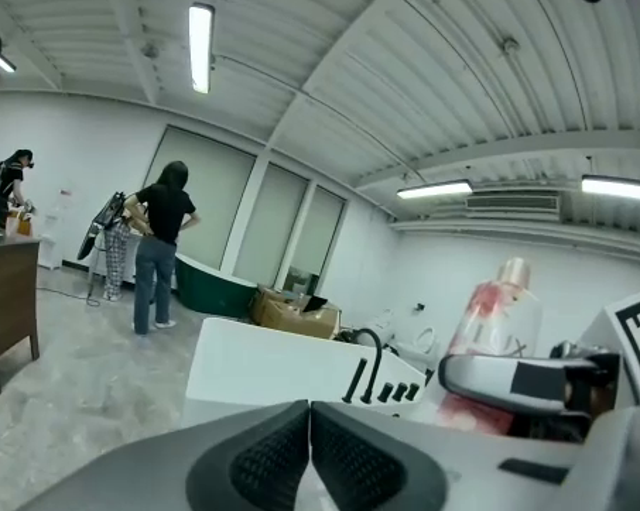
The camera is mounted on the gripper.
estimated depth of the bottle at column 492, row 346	11.3cm
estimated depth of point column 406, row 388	84.8cm
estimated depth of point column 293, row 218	398.4cm
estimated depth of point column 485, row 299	14.2cm
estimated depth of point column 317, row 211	418.4cm
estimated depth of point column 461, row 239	360.5cm
